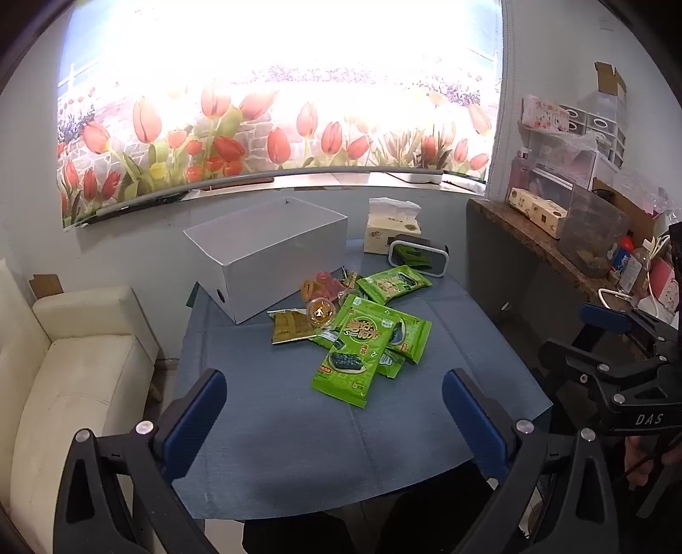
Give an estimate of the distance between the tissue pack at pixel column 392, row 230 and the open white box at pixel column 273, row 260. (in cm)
31.1
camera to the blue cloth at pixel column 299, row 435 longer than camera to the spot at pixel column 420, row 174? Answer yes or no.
No.
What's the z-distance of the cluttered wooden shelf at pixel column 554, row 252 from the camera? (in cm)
51.1
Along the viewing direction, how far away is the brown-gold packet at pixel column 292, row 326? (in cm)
41.2
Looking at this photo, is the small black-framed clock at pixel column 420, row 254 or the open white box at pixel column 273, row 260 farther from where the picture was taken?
small black-framed clock
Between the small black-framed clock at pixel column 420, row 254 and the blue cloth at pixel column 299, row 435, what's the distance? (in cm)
44.7
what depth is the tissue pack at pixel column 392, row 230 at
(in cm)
60.4
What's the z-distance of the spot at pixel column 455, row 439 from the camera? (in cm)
27.9
